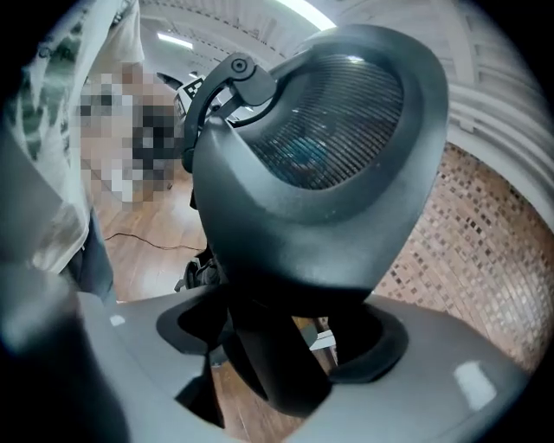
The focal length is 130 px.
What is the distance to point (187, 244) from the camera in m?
1.06

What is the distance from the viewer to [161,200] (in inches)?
45.76

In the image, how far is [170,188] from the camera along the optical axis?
4.539 ft

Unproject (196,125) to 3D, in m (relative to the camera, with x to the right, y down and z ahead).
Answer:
(-0.177, -0.204, 0.215)

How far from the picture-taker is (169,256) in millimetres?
865

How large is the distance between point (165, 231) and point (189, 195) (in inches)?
27.99

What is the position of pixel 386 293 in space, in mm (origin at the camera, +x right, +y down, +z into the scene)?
(898, 609, 833)

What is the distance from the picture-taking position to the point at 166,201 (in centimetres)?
120.6

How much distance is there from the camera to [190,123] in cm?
20.8

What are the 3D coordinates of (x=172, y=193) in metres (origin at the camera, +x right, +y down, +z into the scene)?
(-1.340, -0.352, 1.352)

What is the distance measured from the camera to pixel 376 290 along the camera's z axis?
0.90m

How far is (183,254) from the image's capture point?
0.97 m

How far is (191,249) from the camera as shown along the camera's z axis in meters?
1.06

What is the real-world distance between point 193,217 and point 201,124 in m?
1.37
